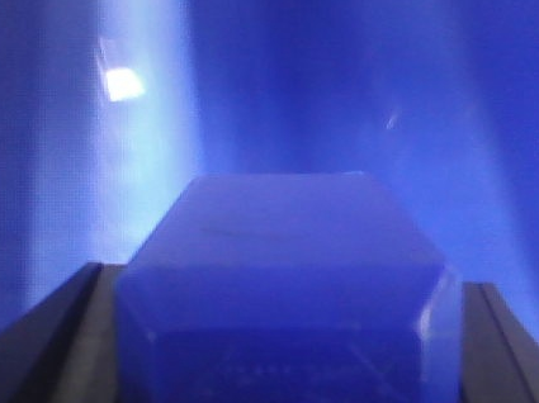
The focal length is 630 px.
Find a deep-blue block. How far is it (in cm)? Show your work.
Location: (288, 321)
Edges: (119, 344), (459, 344)
Span in the image = 459 − 119 = 340 px
Actual span ≈ 4.1 cm
Depth = focal length × actual span ÷ span in the image = 630 × 4.1 ÷ 340 = 7.6 cm
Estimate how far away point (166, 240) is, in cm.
8.7
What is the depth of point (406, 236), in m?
0.09
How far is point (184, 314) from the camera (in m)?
0.07
